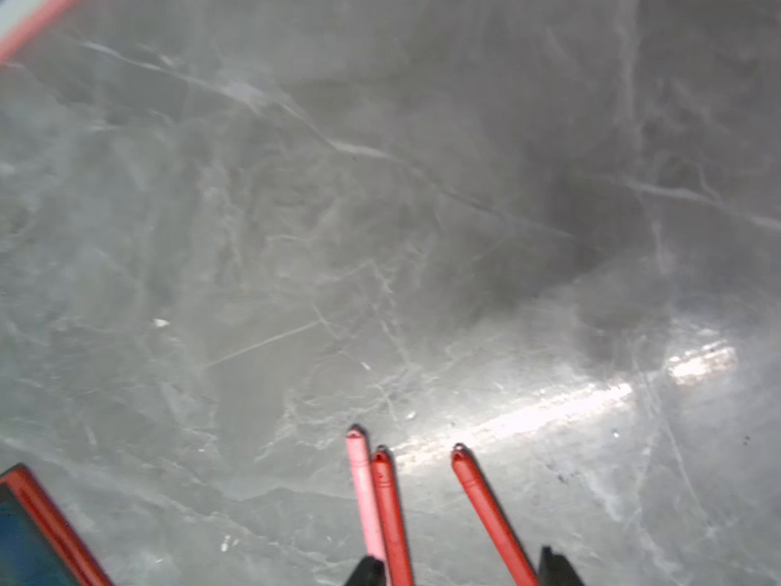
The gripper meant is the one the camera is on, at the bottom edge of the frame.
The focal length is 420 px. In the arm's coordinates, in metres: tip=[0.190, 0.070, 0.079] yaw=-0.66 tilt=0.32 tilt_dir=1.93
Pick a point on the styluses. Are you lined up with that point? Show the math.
Styluses: at (397, 545)
Going straight down, the gripper lands at: (492, 424)
Gap right in the picture ≈ -0.041 m
Gap up in the picture ≈ -0.062 m
Picture right, in the arm's axes = (cos(yaw), sin(yaw)) = (cos(-0.66), sin(-0.66)) = (0.790, -0.613)
Picture up, in the arm's axes = (-sin(yaw), cos(yaw)) = (0.613, 0.790)
Move = gap right * picture right + gap up * picture up = -0.041 * (0.790, -0.613) + (-0.062) * (0.613, 0.790) = (-0.070, -0.024) m
Target = tip + move = (0.190, 0.070) + (-0.070, -0.024) = (0.120, 0.046) m
Distance to move = sqrt((-0.070)^2 + (-0.024)^2) = 0.074 m
Lined up (within 0.02 m)? 0.074 >= 0.02, so no
